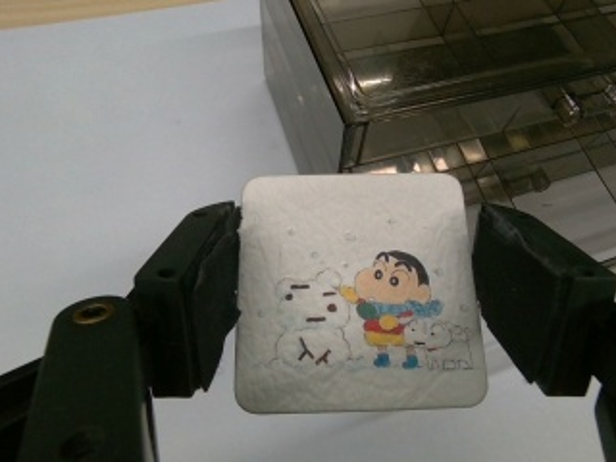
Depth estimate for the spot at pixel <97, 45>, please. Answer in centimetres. 29.3 centimetres
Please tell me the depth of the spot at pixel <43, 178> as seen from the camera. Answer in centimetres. 24.8 centimetres
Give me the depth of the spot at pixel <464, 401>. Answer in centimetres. 8.1 centimetres
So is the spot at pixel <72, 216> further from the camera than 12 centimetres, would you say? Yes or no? Yes
